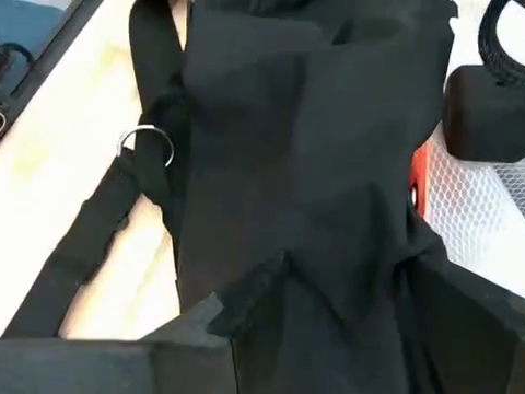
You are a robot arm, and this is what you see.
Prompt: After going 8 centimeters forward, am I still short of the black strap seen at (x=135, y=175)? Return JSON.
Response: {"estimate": true}

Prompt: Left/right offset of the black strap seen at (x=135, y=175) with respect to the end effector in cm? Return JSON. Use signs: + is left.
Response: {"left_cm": 14.4}

